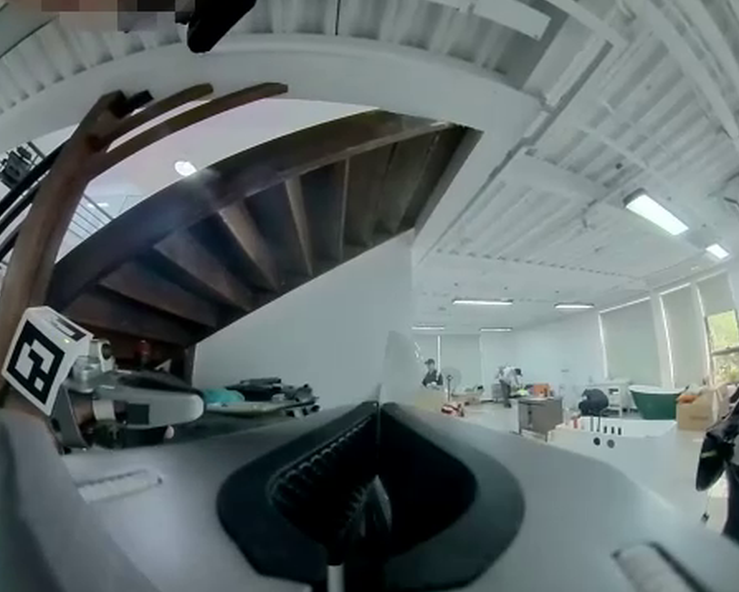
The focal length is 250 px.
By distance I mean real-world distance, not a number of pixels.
A straight line from pixel 314,134 to pixel 283,83 would be 0.294 metres long.
Seen from the camera, pixel 541,409 lies at a depth of 3.617 metres.
In camera coordinates, pixel 314,134 has a depth of 0.888 metres.
The camera sees pixel 609,255 at a depth of 2.541 metres.
